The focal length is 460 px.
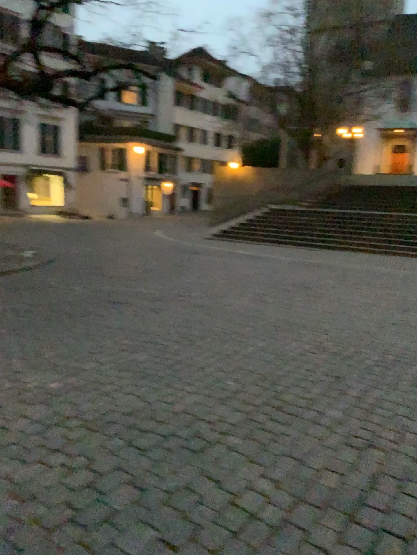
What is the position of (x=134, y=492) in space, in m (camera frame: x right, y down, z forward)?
(-0.34, 1.03, 2.17)

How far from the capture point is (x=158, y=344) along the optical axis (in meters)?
4.51

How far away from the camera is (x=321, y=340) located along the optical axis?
4.80m

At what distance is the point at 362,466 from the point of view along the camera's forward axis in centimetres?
247

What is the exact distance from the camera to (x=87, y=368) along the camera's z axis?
12.4ft

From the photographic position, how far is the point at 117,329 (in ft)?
16.2

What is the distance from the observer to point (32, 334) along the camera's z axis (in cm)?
463

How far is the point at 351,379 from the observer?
3.75 m

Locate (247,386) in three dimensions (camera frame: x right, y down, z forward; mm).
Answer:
(306, 877, 3549)

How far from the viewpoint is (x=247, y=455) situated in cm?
254

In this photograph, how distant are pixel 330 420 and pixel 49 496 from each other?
1.74 metres

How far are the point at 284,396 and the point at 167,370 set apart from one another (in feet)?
3.29

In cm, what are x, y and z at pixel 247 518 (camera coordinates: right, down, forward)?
(17, 108, 203)

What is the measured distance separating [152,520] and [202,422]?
37.2 inches

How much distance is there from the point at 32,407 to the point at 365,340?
10.9ft

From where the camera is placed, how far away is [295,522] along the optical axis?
2.01 metres

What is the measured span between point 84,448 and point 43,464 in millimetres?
229
